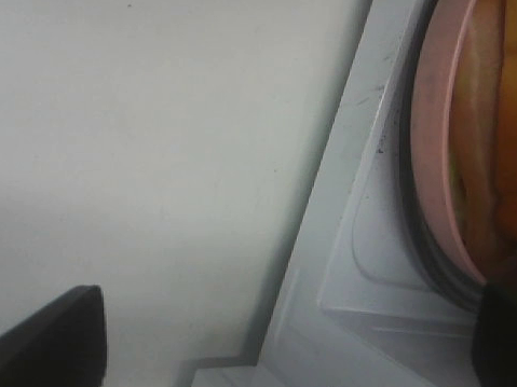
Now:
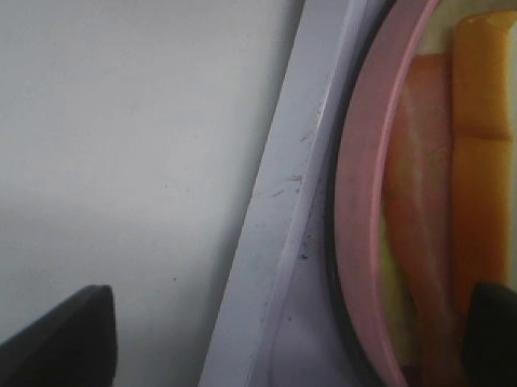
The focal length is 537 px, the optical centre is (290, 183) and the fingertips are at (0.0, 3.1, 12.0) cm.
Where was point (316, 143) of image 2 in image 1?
[396, 62]
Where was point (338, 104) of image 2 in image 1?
[415, 32]
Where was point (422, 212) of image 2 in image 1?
[476, 113]
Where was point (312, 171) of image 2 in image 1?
[392, 83]
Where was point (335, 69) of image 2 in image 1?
[414, 4]
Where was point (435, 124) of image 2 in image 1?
[490, 46]
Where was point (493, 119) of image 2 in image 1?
out of view
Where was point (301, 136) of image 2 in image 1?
[384, 56]
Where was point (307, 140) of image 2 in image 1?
[389, 59]
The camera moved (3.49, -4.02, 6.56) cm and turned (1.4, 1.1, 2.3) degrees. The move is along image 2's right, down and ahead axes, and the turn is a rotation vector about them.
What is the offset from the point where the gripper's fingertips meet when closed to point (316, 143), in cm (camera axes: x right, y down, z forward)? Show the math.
Same point in image 1: (396, 62)
Lens distortion: small
Without the rotation = (396, 62) rotated by (-1.4, -1.1, -2.3) degrees = (380, 72)
Disparity in y = 72 - 143 = -71 px
Pixels from centre = 72 - 183 = -111 px
Depth = (focal length × move down - pixels from centre × move ahead) / disparity = (537 × (-4.02) - (-111) × 6.56) / (-71) = (-2158.74 - (-728.16)) / (-71) = -1430.58 / (-71) = 20.1 cm
Right of the camera = (x - centre x) × depth / focal length = (316 - 290) × 20.1 / 537 = 1.0 cm
Down from the camera = (y - centre y) × depth / focal length = (143 - 183) × 20.1 / 537 = -1.5 cm
From the fingertips = (right, down, depth) - fingertips = (1.0, -1.5, 20.1) - (0.0, 3.1, 12.0) = (1.0, -4.6, 8.1) cm
Between the fingers? no
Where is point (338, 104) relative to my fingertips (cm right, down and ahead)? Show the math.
Same point in image 1: (415, 32)
Lens distortion: small
Without the rotation = (415, 32) rotated by (-1.4, -1.1, -2.3) degrees = (398, 42)
Disparity in y = 42 - 104 = -62 px
Pixels from centre = 42 - 183 = -141 px
Depth = (focal length × move down - pixels from centre × move ahead) / disparity = (537 × (-4.02) - (-141) × 6.56) / (-62) = (-2158.74 - (-924.96)) / (-62) = -1233.78 / (-62) = 19.9 cm
Right of the camera = (x - centre x) × depth / focal length = (338 - 290) × 19.9 / 537 = 1.8 cm
Down from the camera = (y - centre y) × depth / focal length = (104 - 183) × 19.9 / 537 = -2.9 cm
From the fingertips = (right, down, depth) - fingertips = (1.8, -2.9, 19.9) - (0.0, 3.1, 12.0) = (1.8, -6.0, 7.9) cm
Between the fingers? no
